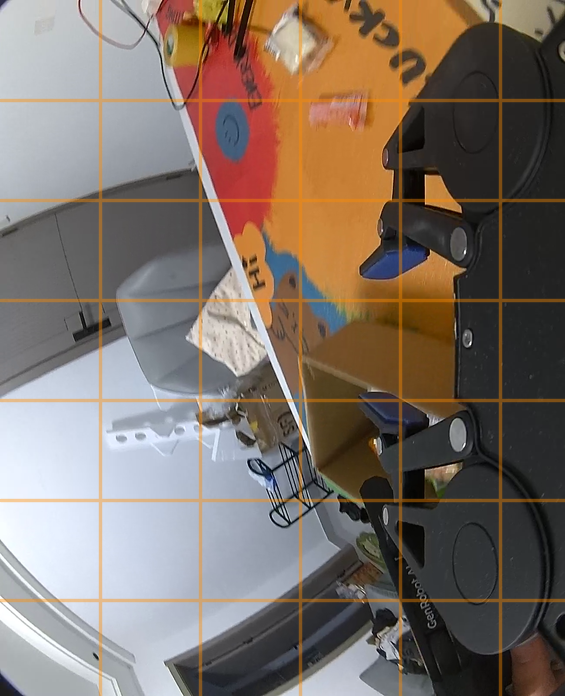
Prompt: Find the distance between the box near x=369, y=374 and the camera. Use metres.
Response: The box near x=369, y=374 sits 0.24 meters from the camera.

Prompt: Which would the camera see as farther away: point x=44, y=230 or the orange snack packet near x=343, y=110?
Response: Looking at point x=44, y=230 and the orange snack packet near x=343, y=110, the one further back is point x=44, y=230.

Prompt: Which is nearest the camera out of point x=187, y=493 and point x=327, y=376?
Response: Of point x=187, y=493 and point x=327, y=376, the camera is closer to point x=327, y=376.

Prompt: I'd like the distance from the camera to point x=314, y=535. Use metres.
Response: From where the picture was taken, point x=314, y=535 is about 2.49 meters away.

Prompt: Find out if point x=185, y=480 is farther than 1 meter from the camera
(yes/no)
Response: yes

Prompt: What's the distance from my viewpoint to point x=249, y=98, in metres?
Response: Relative to the camera, point x=249, y=98 sits at a depth of 0.33 meters.

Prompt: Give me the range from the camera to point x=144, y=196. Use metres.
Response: In this image, the depth of point x=144, y=196 is roughly 1.74 meters.

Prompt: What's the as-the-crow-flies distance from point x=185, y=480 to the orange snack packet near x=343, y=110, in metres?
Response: As the crow flies, point x=185, y=480 to the orange snack packet near x=343, y=110 is 2.14 meters.

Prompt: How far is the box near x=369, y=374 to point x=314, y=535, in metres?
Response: The distance separating the box near x=369, y=374 and point x=314, y=535 is roughly 2.82 meters.

